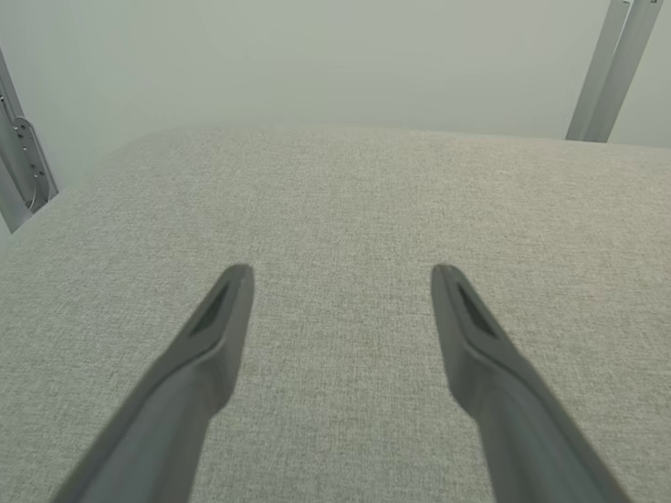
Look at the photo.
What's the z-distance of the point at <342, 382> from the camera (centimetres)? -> 21.0 centimetres
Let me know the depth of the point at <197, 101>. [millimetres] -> 767 millimetres
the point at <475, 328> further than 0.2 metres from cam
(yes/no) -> no
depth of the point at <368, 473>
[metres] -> 0.179 metres
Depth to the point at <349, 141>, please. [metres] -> 0.431 metres
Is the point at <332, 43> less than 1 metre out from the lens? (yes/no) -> yes
